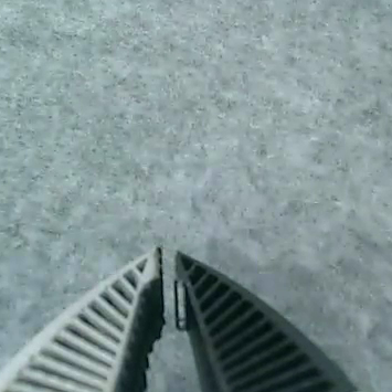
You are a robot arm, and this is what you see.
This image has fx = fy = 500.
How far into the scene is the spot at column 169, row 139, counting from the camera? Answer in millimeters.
191 mm.

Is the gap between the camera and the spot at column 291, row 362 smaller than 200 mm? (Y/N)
Y.

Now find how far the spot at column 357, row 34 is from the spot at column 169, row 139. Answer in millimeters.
109 mm.

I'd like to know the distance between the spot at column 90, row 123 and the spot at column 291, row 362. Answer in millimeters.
129 mm.

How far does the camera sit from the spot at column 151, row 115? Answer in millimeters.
195 mm.

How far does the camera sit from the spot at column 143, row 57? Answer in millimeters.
206 mm.

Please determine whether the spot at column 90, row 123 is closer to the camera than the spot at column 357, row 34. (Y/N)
Y.

